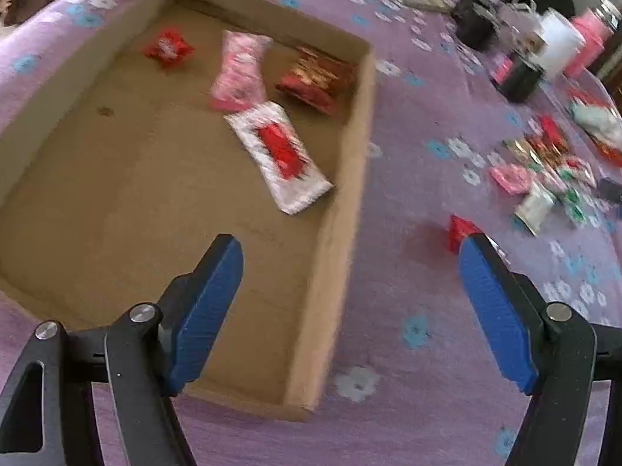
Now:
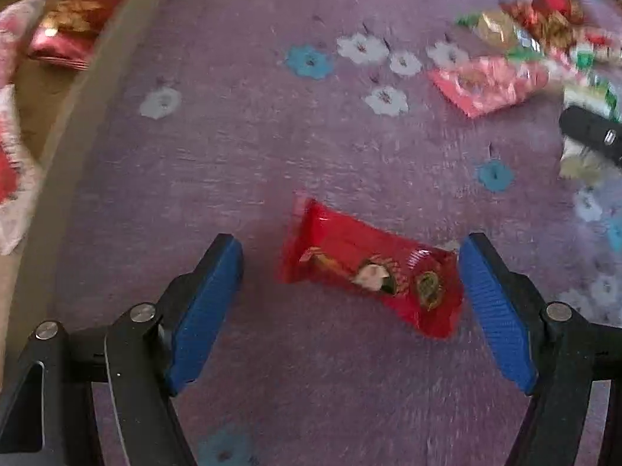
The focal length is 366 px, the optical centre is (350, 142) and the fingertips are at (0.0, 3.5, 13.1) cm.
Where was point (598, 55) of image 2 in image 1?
[572, 173]
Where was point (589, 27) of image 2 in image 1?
[570, 155]
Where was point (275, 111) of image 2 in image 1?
[428, 170]
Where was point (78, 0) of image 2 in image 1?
[314, 63]
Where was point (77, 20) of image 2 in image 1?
[322, 80]
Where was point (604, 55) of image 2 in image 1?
[575, 173]
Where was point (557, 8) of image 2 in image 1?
[553, 141]
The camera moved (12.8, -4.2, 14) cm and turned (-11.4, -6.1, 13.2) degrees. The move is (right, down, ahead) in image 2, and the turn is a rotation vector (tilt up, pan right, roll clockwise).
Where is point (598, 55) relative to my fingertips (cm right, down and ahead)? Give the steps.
Same point in image 1: (572, 173)
Lens distortion: too large to triangulate
Depth ≈ 22.8 cm
Right of the camera ≈ 19.0 cm
Down from the camera ≈ -6.7 cm
Offset = (right, down, depth) − fingertips = (19.0, -6.7, 22.8) − (0.0, 3.5, 13.1) = (19.0, -10.2, 9.7) cm
Between the fingers? no
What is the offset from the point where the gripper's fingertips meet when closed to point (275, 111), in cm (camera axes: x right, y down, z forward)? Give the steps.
Same point in image 1: (428, 170)
Lens distortion: small
With the camera's turn undone = (428, 170) rotated by (11.4, 6.1, -13.2) degrees = (467, 73)
Parallax in x = 467 − 275 = 192 px
Pixels from centre = 467 − 350 = 117 px
Depth = (focal length × move right − pixels from centre × move ahead) ÷ parallax = (366 × 12.8 − 117 × 14) ÷ 192 = (4684.8 − 1638) ÷ 192 = 3046.8 ÷ 192 = 15.9 cm
Right of the camera = (x − centre x) × depth ÷ focal length = (275 − 350) × 15.9 ÷ 366 = -3.3 cm
Down from the camera = (y − centre y) × depth ÷ focal length = (111 − 142) × 15.9 ÷ 366 = -1.3 cm
Offset = (right, down, depth) − fingertips = (-3.3, -1.3, 15.9) − (0.0, 3.5, 13.1) = (-3.3, -4.8, 2.8) cm
Between the fingers? no
